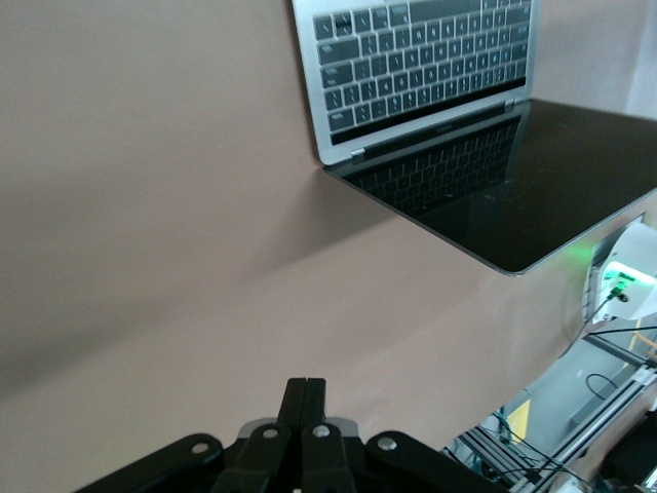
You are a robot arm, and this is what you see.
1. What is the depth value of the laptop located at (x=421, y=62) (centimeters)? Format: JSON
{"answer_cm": 38.0}
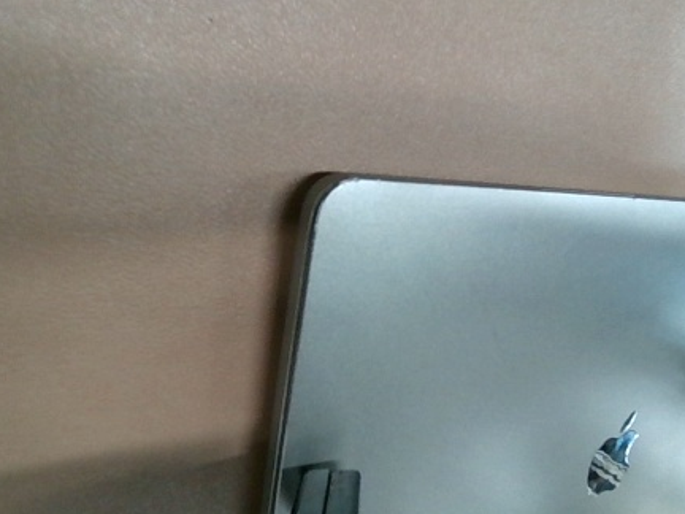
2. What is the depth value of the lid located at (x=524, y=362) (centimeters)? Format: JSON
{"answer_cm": 19.7}
